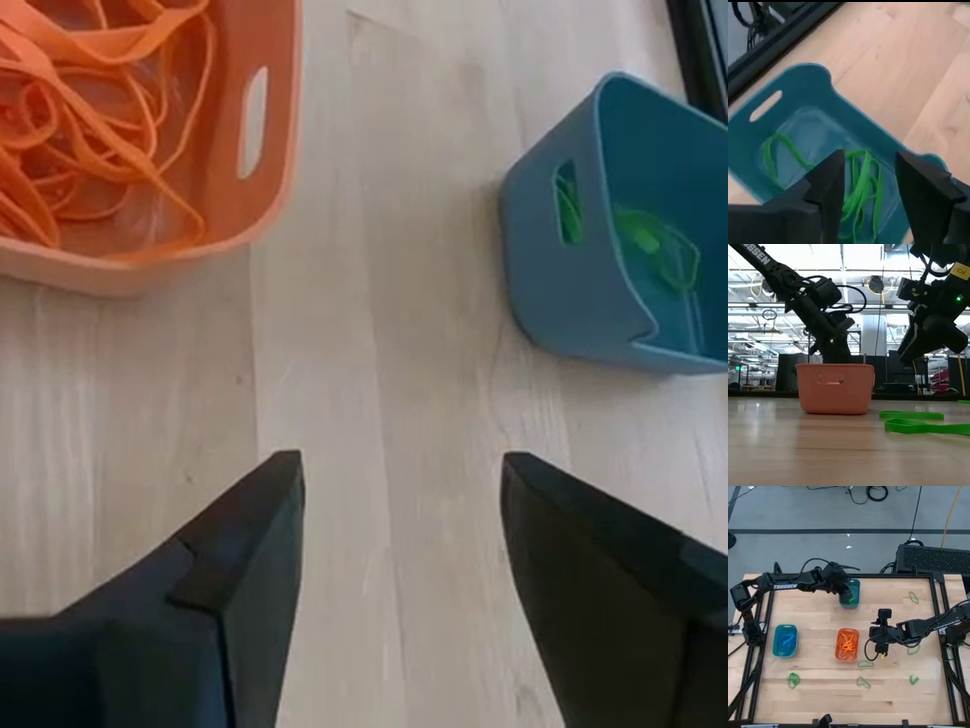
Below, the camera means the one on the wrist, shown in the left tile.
What's the length of the vector from the orange basket seen at [235, 141] to the point at [308, 47]? (in metres) 0.094 m
depth of the orange basket seen at [235, 141]
(in metres) 0.176 m
Tell me the distance between the camera and the point at [589, 635]. (in metres) 0.077 m
